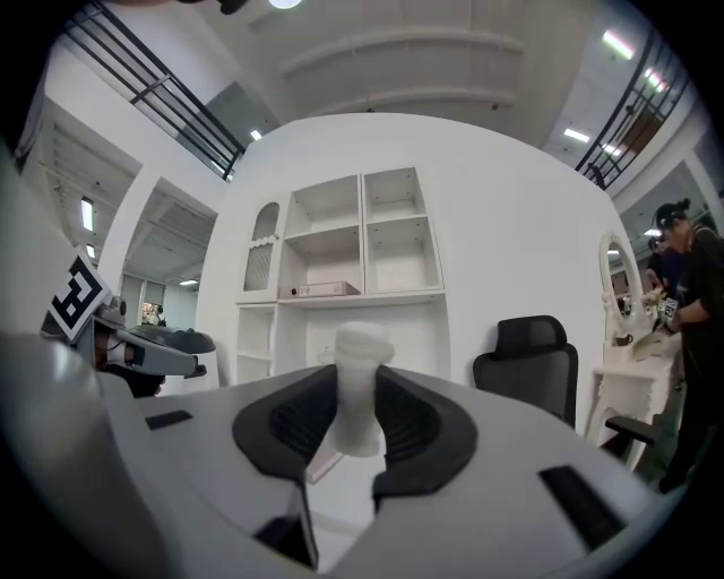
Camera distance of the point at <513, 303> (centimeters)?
approximately 68.3cm
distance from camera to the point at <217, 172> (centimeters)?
approximately 163.1cm
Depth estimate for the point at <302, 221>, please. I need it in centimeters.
approximately 99.9cm
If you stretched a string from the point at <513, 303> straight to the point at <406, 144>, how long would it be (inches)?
approximately 51.9in
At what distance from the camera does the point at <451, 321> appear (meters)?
approximately 0.546m
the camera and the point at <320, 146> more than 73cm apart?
yes
